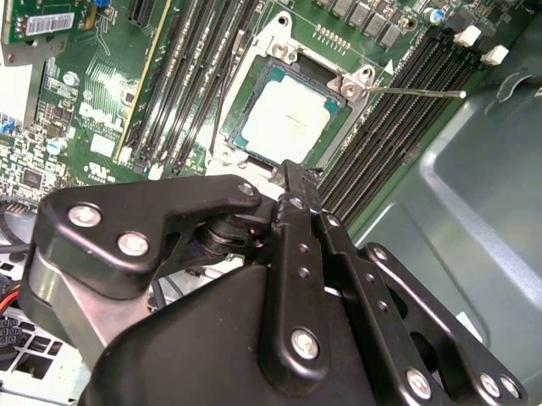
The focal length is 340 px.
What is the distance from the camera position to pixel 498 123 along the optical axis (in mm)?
181

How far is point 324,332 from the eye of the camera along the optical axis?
0.222 ft

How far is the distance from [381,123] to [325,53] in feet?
0.184

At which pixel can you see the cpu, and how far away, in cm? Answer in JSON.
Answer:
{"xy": [288, 118], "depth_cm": 19.7}

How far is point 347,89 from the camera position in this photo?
0.192 metres

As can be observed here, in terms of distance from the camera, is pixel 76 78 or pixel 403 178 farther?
pixel 403 178

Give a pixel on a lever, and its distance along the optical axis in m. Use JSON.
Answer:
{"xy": [419, 92], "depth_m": 0.149}

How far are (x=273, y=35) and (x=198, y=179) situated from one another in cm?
11.4

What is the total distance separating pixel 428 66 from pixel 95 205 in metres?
0.190

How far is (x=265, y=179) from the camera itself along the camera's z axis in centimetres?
21.9

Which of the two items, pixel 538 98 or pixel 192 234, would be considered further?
pixel 538 98

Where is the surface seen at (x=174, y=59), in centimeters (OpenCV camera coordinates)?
(-5.2, -7.8, 18.3)

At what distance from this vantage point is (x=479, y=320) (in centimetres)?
14.2

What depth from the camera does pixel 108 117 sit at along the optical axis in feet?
0.666

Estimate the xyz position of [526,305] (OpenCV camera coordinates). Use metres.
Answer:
(0.099, 0.041, 0.128)

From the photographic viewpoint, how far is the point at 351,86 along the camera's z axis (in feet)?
0.621

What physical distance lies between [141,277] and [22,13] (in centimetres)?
11.5

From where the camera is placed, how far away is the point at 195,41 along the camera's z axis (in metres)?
0.180

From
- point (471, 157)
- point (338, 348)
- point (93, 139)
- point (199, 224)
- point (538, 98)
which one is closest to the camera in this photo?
point (338, 348)
